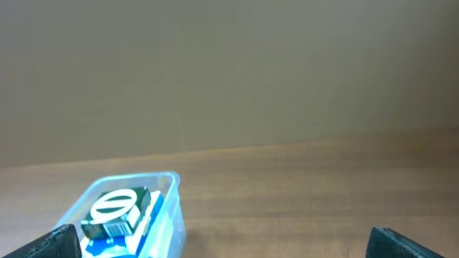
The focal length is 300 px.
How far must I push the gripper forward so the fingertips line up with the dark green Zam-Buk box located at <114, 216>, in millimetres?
201 millimetres forward.

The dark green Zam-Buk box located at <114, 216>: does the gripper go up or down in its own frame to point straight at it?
You'd move down.

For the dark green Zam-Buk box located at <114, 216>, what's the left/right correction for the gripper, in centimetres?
13.7 centimetres to the left, more or less.

